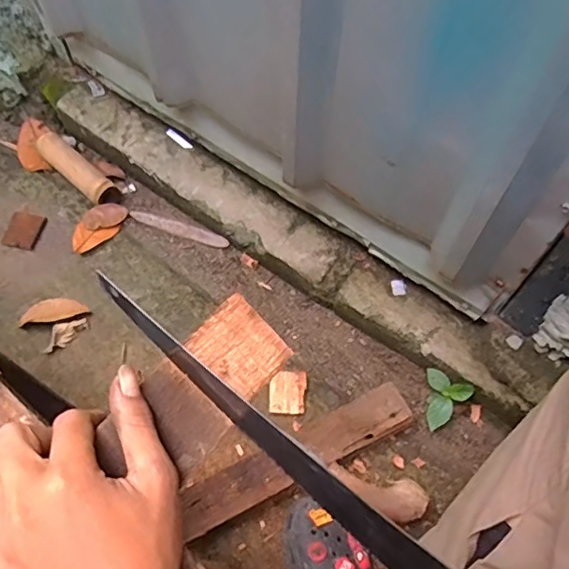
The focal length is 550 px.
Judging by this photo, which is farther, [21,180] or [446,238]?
[21,180]

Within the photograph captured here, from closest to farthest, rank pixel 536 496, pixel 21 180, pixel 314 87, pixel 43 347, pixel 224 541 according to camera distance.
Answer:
1. pixel 536 496
2. pixel 314 87
3. pixel 224 541
4. pixel 43 347
5. pixel 21 180

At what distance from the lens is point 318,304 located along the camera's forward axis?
88.9 cm

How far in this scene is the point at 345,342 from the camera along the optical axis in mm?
863

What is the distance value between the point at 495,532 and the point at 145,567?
39.1 centimetres

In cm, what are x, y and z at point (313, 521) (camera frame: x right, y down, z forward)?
(3.4, 28.4, 65.7)

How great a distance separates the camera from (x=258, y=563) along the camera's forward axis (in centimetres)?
70.4

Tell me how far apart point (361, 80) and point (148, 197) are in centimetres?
53.1

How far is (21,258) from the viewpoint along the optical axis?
0.921 metres

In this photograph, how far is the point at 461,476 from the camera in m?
0.772

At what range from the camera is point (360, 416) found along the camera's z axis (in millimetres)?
755

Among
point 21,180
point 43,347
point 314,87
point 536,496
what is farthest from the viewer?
point 21,180

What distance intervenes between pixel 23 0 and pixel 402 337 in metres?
0.869

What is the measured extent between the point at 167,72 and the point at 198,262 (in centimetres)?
30.3

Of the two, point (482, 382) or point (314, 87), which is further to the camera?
point (482, 382)

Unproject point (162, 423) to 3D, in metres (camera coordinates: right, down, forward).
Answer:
(-0.071, 0.081, 0.318)

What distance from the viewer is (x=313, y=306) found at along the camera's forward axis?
890 millimetres

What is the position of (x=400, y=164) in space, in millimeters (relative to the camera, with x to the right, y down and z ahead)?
(135, -141, 643)

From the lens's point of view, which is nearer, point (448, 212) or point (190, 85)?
point (448, 212)

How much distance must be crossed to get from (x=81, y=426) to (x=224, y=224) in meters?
0.637

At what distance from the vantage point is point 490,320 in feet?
2.517

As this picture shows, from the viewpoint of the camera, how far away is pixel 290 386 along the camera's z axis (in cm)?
80.4

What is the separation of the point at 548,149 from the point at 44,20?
2.865 ft
